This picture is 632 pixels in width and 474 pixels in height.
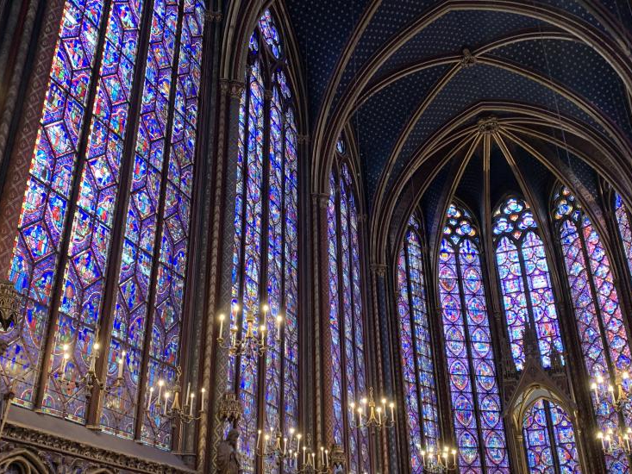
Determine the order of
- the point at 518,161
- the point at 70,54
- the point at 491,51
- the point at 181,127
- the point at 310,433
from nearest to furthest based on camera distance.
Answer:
the point at 70,54, the point at 181,127, the point at 310,433, the point at 491,51, the point at 518,161

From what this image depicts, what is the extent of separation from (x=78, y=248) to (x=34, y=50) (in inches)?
106

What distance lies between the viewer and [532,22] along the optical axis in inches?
843

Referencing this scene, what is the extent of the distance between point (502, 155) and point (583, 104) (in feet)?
21.0

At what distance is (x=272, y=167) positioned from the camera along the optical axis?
57.4 ft

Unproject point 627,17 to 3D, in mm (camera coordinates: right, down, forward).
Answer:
(7980, -5628, 18286)

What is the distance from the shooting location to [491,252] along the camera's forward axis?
29275 mm

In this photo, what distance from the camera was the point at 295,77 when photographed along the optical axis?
66.2ft

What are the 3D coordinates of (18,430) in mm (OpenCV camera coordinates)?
(-3280, 2134, 7753)

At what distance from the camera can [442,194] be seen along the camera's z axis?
29133 millimetres

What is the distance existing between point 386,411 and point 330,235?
18.7ft

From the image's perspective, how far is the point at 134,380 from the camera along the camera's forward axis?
34.2 ft

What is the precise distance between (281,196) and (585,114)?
11661 mm

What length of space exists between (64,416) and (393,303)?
17.2 m

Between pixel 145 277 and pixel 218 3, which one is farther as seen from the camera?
pixel 218 3

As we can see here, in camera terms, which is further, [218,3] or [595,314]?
[595,314]

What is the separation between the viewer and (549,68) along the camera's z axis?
22747 millimetres

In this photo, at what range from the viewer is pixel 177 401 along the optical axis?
10344mm

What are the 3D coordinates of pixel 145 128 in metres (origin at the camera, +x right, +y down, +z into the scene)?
(-2.92, -1.85, 12.08)

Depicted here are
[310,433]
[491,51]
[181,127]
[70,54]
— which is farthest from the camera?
[491,51]

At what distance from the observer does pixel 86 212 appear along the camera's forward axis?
33.1 ft

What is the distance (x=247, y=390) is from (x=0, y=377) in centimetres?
686

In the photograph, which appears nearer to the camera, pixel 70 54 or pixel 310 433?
pixel 70 54
